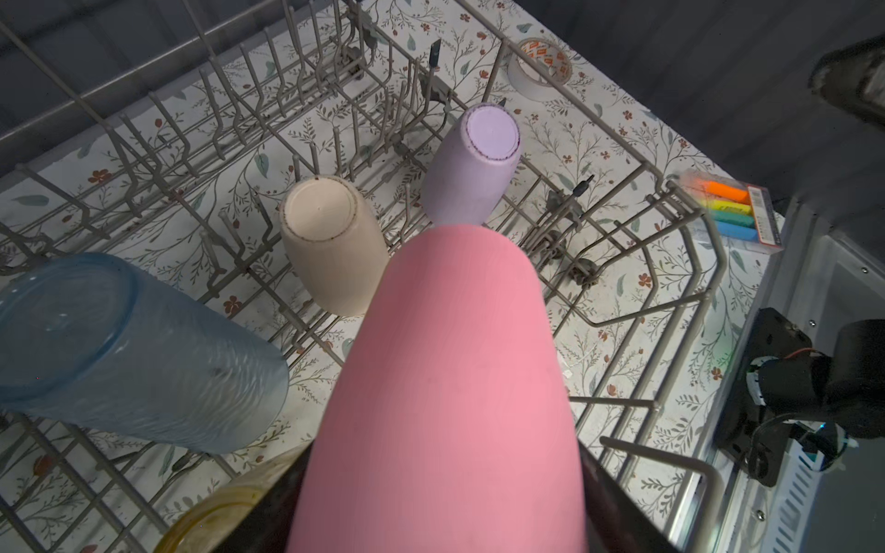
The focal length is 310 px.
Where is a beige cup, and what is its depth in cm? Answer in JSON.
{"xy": [330, 240], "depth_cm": 19.3}
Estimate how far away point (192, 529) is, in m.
0.12
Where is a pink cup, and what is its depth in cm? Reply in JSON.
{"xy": [445, 383], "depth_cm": 6.7}
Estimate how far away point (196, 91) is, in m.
0.37
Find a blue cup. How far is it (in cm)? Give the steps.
Position in the image: (129, 349)
Edges: (123, 435), (157, 279)
Apparent size = √((157 - 123)² + (435 - 279)²) = 160 px
Real size ≈ 7.7 cm
Depth = focal length · real size / apparent size = 310 · 7.7 / 160 = 14.9 cm
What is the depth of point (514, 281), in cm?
9.9
